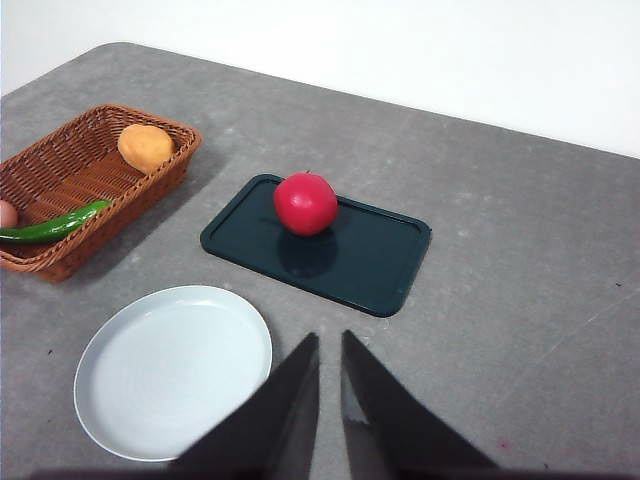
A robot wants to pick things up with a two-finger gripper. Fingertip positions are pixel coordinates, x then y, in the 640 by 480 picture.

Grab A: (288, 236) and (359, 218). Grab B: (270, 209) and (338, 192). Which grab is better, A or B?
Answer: B

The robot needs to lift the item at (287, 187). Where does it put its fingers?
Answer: [[271, 211], [340, 195]]

